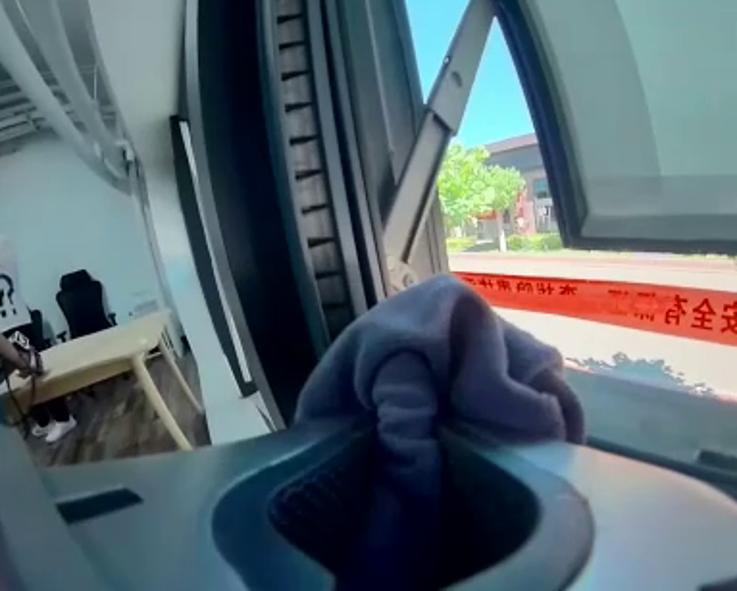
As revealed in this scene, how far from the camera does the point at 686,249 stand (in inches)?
7.44

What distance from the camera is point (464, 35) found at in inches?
6.44

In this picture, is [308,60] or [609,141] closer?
[308,60]

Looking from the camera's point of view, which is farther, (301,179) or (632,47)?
(632,47)

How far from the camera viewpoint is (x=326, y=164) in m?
0.114

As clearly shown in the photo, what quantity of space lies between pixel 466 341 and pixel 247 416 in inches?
74.42

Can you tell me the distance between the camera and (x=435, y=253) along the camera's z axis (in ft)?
0.704

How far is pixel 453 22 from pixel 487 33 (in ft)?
0.104

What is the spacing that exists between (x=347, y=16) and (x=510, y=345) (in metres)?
0.158

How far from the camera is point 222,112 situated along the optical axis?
11.6 cm

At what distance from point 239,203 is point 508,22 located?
29.6 cm

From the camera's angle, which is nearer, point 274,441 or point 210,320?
point 274,441

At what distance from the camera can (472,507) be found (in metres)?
0.078

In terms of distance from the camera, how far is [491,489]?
0.227 feet

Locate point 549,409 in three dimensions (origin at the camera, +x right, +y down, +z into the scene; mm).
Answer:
(58, 39, 81)

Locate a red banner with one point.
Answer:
[662,316]

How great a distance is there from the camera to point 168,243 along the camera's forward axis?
6.953 ft

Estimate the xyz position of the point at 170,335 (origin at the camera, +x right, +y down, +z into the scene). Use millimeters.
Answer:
(-1907, 407, 2595)

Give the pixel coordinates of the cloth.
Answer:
(441, 370)
